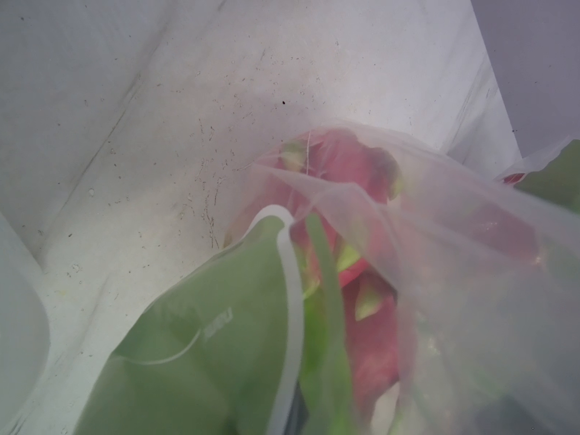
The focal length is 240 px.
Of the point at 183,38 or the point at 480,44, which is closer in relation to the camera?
the point at 183,38

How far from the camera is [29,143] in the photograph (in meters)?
0.159

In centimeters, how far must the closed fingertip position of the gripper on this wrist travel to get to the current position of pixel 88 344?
17.1

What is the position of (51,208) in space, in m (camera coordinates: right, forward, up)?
(-0.175, 0.165, 0.006)

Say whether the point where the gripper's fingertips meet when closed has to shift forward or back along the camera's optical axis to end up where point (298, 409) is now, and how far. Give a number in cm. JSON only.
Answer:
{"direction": "back", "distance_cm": 3.2}

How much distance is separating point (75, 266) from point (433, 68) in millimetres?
445

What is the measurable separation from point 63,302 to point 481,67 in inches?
22.24

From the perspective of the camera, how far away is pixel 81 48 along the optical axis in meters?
0.173

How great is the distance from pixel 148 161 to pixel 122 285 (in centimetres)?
9.6

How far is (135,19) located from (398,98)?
11.34 inches

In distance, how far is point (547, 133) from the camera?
0.438 metres

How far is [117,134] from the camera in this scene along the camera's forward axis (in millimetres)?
183

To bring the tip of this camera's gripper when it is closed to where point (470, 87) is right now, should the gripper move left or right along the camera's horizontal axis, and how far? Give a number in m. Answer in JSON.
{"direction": "right", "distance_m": 0.265}

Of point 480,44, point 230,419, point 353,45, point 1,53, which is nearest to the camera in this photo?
point 230,419

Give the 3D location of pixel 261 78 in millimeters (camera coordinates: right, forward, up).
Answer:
(-28, 235, 127)

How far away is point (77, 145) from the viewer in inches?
6.75

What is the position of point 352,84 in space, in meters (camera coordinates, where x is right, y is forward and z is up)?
(0.069, 0.281, 0.141)

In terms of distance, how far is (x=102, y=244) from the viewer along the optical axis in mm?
179

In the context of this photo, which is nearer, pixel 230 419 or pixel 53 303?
pixel 230 419

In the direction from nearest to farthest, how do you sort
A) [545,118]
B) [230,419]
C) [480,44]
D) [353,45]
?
1. [230,419]
2. [353,45]
3. [480,44]
4. [545,118]

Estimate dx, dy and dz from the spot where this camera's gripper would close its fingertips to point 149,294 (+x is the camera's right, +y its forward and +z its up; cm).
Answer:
(-10.8, 9.7, -1.0)

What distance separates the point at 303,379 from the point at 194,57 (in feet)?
0.784

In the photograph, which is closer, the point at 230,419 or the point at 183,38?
the point at 230,419

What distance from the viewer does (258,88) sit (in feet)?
0.766

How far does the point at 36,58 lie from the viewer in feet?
0.527

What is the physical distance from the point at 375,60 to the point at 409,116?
0.254ft

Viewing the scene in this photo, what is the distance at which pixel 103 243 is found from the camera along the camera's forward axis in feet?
0.587
